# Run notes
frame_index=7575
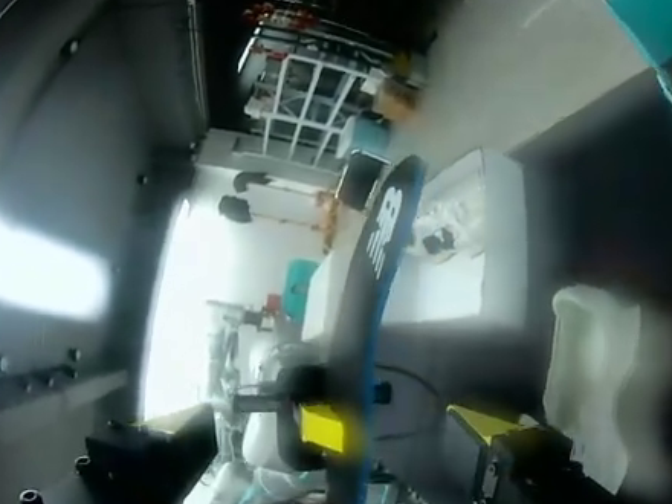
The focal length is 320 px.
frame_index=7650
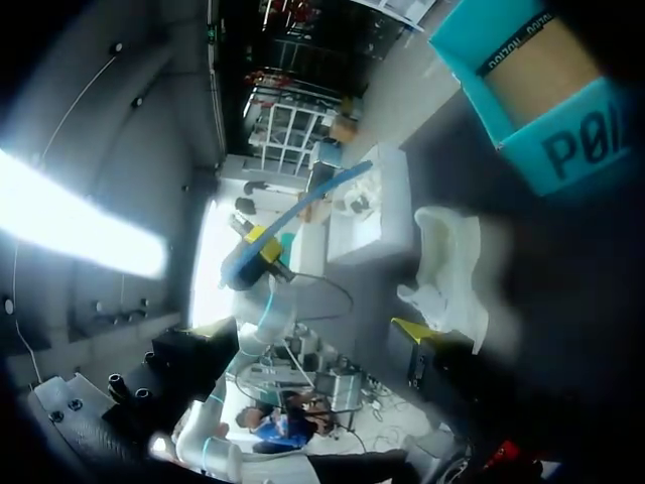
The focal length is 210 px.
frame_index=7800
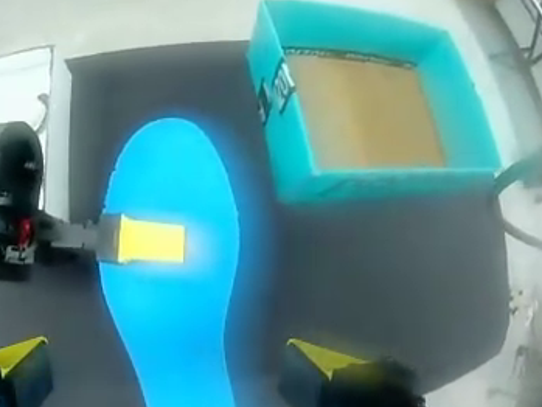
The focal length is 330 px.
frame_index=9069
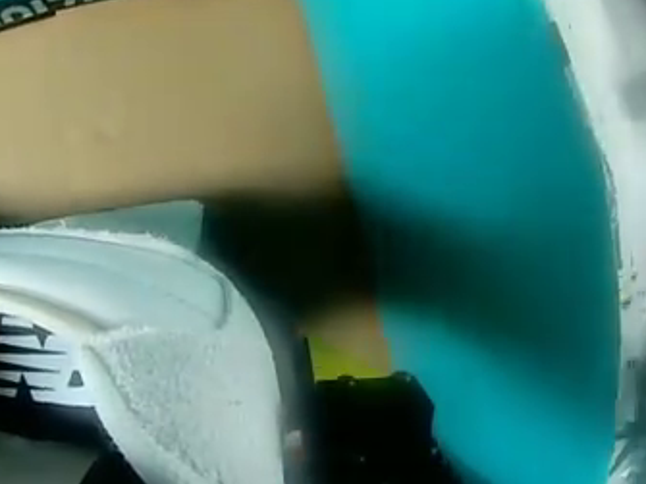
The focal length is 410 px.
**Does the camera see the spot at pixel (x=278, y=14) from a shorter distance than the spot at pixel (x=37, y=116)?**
nope

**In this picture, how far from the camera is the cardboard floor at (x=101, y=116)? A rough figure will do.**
0.2 m

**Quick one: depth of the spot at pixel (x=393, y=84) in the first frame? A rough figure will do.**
3.0 m

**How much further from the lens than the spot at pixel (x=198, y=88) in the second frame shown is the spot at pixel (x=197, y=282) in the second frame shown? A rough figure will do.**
1.7 m

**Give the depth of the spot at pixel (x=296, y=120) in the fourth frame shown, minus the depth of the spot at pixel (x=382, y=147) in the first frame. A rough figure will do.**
-3.4 m

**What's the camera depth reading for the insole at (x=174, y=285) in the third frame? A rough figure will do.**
0.2 m

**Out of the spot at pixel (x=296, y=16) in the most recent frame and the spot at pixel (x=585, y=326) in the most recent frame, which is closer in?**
the spot at pixel (x=585, y=326) in the most recent frame

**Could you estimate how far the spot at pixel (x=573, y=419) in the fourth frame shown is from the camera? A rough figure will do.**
0.1 m

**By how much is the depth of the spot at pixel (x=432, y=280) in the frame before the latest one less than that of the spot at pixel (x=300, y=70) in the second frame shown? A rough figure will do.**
2.7 m

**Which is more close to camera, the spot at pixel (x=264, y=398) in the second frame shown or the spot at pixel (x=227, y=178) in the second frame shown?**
the spot at pixel (x=264, y=398) in the second frame shown

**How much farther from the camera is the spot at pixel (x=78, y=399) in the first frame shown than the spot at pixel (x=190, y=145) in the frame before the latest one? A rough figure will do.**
2.3 m

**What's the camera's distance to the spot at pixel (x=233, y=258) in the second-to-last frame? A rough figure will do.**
0.2 m

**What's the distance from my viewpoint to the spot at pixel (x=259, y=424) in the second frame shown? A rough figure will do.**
1.8 m

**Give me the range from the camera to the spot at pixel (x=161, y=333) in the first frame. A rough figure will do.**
4.2 m

